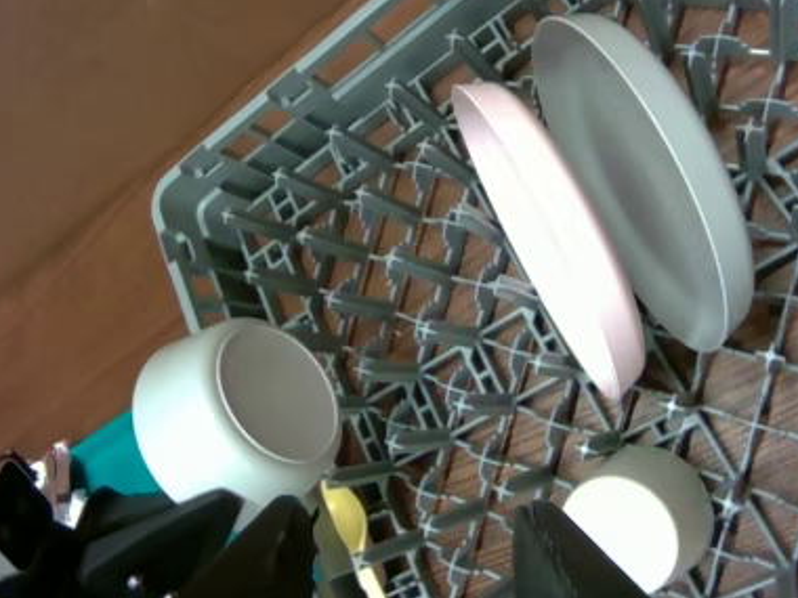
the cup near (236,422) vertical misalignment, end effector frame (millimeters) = down: 131
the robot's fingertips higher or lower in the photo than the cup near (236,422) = lower
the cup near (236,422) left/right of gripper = left
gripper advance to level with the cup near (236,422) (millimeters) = 205
